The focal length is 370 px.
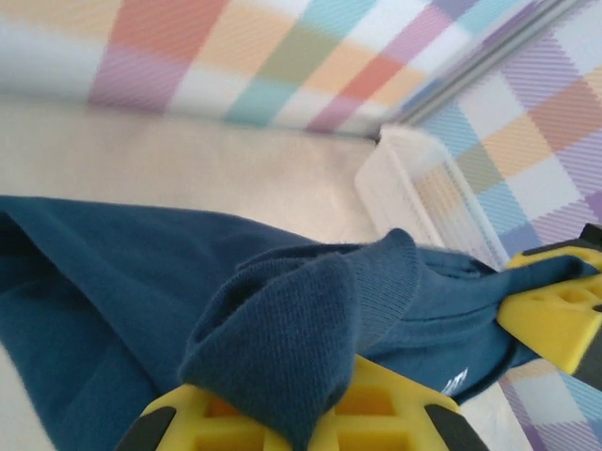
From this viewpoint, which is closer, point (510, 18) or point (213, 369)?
point (213, 369)

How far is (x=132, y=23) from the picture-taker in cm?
32.1

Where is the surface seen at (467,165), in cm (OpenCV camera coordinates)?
(33.8, -12.0, 72.5)

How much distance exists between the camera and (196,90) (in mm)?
435

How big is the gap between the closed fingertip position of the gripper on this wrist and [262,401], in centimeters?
3.6

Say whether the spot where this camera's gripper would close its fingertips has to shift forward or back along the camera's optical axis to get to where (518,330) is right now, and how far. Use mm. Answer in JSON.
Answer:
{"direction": "forward", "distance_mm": 82}

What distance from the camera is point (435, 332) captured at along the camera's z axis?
138 millimetres

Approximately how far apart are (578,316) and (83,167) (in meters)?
0.382

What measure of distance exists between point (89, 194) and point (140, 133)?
0.331 ft

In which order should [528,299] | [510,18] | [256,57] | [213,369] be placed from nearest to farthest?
[213,369]
[528,299]
[256,57]
[510,18]

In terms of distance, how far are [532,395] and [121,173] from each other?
2.596 ft

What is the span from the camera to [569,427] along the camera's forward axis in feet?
2.154

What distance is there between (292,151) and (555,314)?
451 mm

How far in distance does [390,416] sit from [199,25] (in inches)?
15.18

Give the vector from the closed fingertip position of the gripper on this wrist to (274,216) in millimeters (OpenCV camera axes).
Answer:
(-29, -48, 387)

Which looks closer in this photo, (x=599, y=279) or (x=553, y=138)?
(x=599, y=279)

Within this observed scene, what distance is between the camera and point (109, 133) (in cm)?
37.7

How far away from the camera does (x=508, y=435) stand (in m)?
0.601

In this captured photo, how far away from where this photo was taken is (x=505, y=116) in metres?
0.670

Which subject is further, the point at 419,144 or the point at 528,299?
the point at 419,144

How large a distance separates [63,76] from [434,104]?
24.80 inches

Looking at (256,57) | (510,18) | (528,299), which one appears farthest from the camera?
(510,18)

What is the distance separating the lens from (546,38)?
2.026 ft

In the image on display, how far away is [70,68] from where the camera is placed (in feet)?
1.097

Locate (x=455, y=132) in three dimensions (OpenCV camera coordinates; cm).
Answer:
(31.9, -18.7, 73.1)

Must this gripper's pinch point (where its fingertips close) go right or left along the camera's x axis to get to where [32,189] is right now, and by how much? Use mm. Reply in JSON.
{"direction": "left", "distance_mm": 221}

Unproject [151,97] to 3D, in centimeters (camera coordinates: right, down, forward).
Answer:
(-16.1, -14.6, 41.2)
